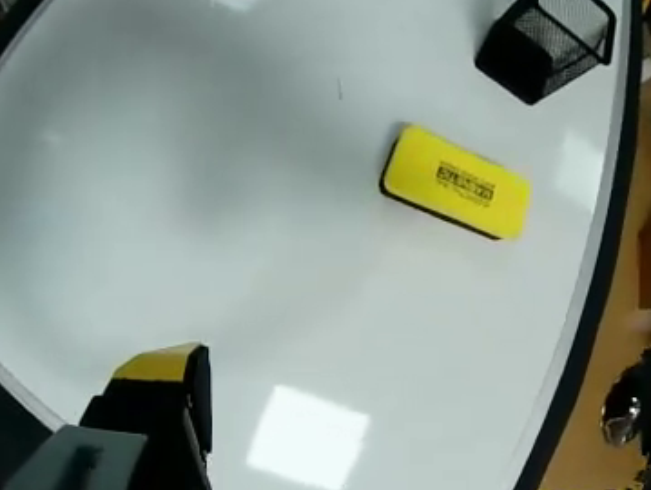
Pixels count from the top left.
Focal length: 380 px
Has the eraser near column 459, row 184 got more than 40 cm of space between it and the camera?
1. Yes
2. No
2
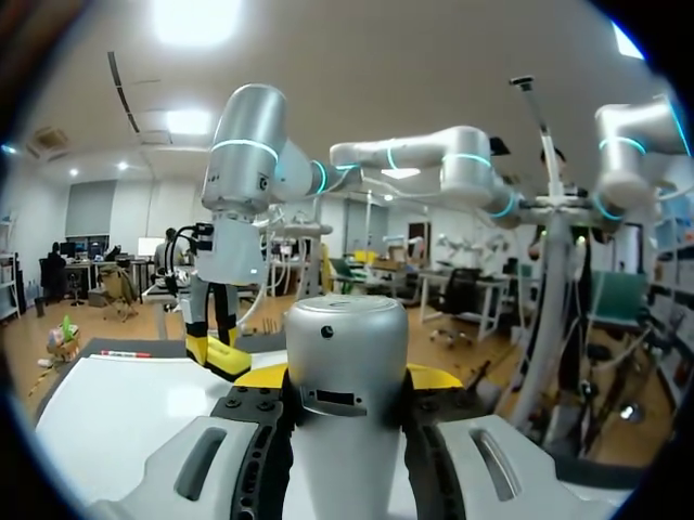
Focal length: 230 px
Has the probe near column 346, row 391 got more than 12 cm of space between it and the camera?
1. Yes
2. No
2
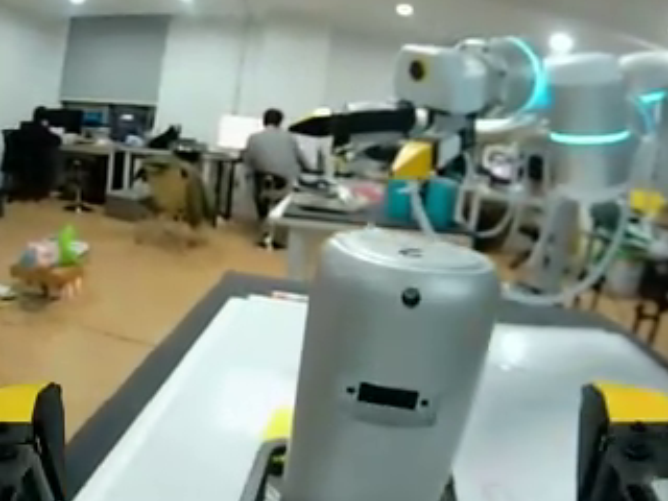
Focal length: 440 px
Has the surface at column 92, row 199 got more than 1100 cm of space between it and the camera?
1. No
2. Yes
1
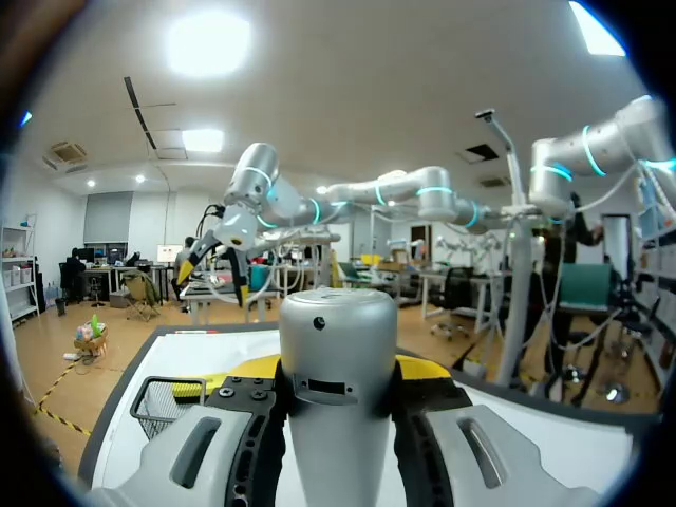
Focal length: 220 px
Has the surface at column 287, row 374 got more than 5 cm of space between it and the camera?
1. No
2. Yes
2
